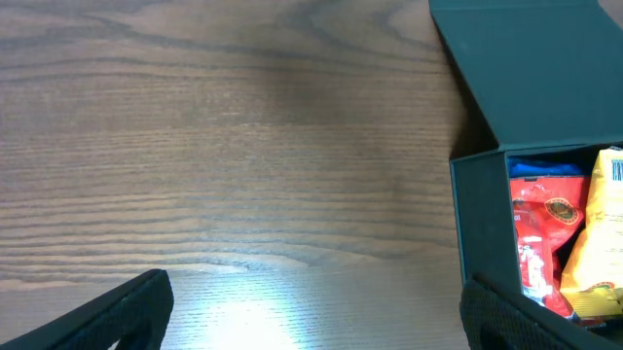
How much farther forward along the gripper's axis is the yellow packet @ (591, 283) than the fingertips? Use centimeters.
14.0 cm
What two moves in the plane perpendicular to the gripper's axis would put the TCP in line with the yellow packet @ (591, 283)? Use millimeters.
Right 250 mm, down 139 mm
